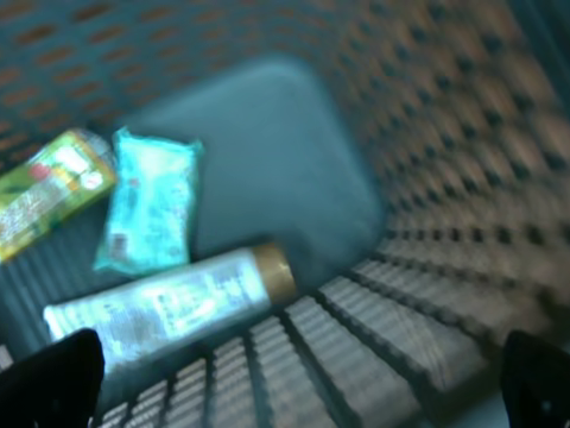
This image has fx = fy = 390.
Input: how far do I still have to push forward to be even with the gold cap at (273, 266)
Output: 206 mm in the pointing direction.
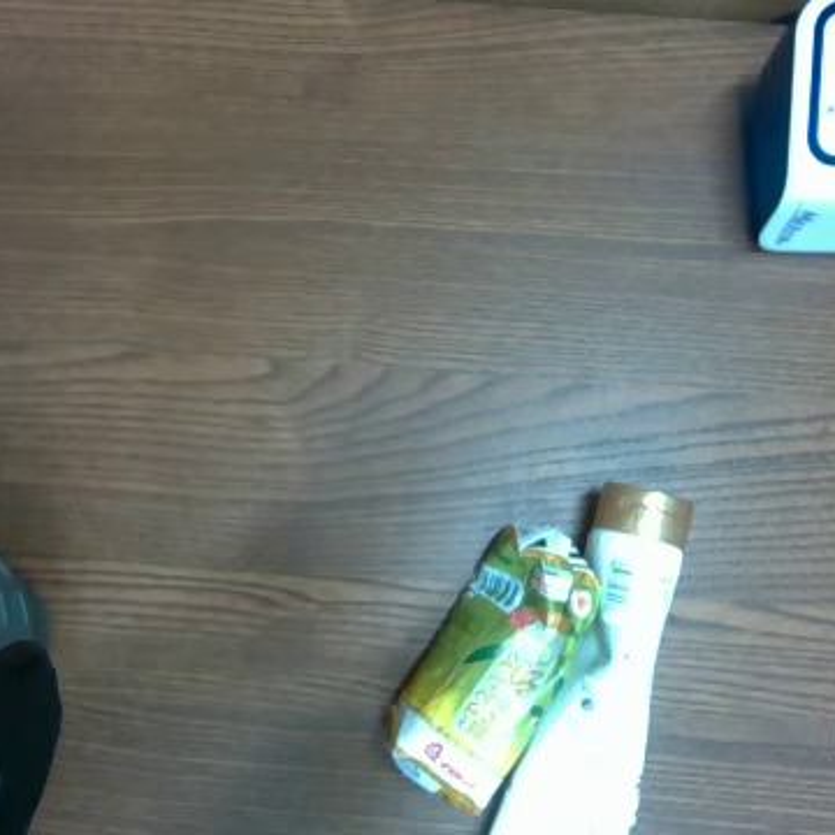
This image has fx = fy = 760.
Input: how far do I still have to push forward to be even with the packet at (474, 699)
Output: 194 mm in the pointing direction.
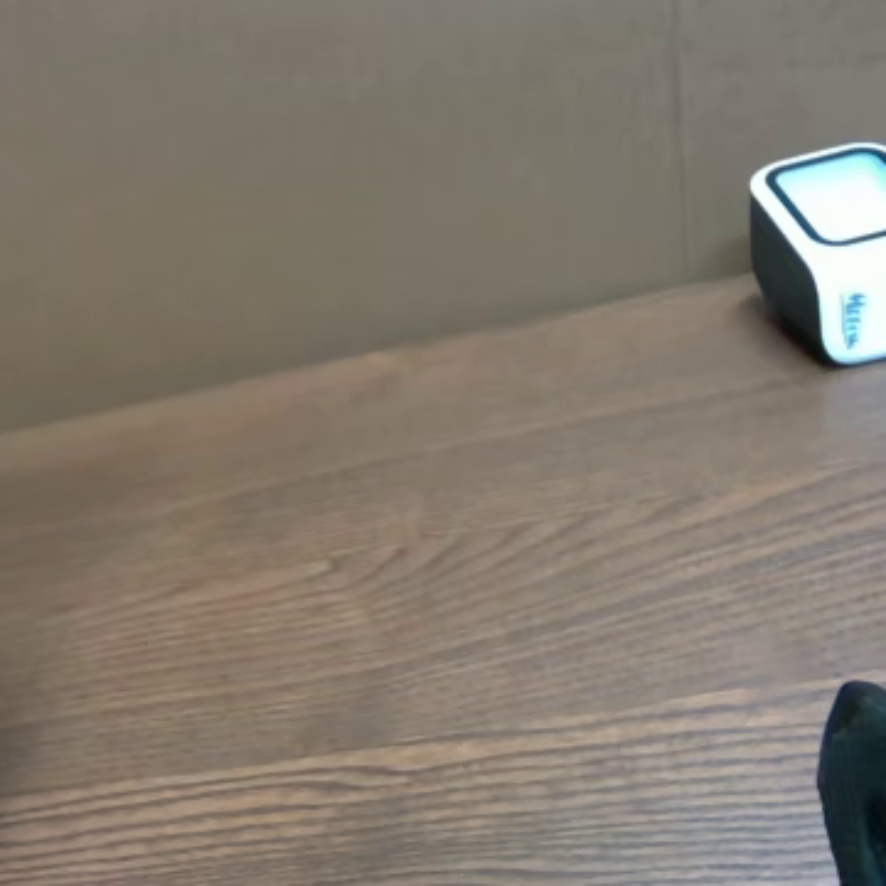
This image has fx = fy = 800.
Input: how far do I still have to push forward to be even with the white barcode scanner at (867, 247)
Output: 365 mm in the pointing direction.
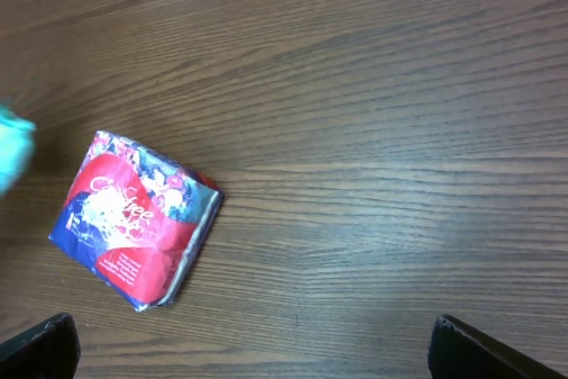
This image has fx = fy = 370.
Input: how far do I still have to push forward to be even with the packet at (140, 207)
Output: 205 mm in the pointing direction.
